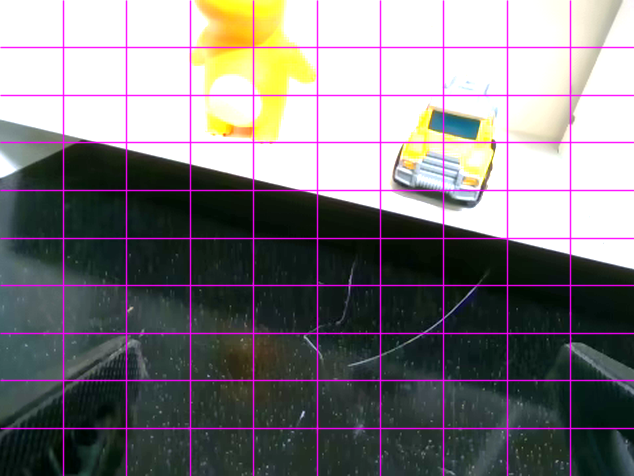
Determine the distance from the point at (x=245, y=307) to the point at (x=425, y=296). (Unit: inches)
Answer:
5.7 inches.
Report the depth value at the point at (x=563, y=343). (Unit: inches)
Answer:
12.5 inches.
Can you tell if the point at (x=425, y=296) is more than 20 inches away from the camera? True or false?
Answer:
False.
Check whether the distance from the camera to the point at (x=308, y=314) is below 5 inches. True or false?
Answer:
False.
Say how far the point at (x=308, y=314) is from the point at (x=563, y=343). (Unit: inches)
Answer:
7.6 inches.
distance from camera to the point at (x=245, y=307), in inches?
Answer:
12.6 inches.
